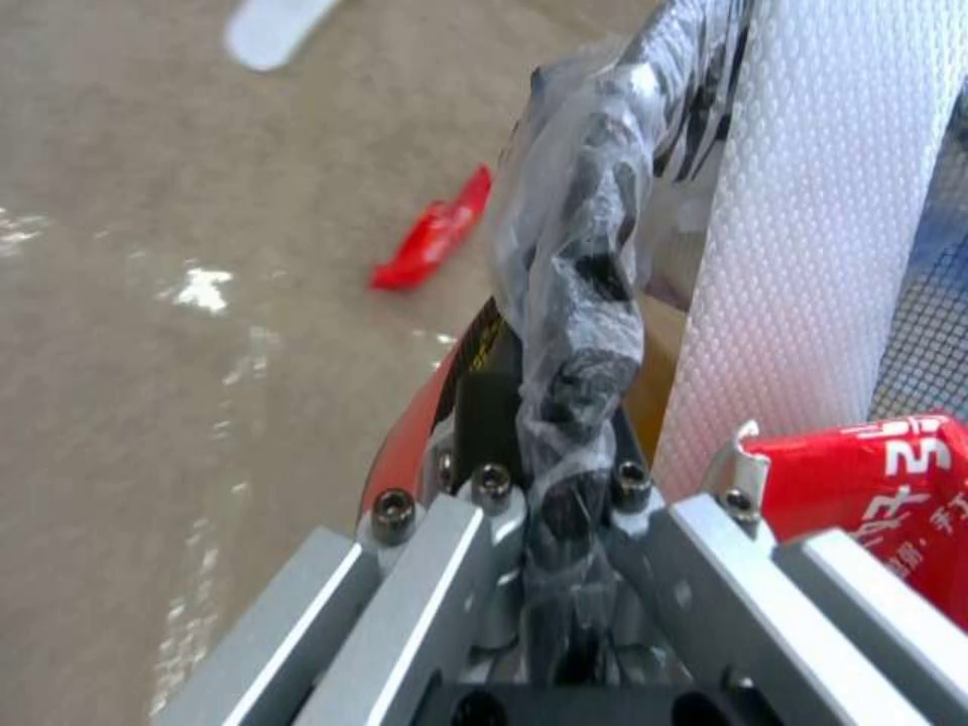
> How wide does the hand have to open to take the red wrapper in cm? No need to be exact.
6
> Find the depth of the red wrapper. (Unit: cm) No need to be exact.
58
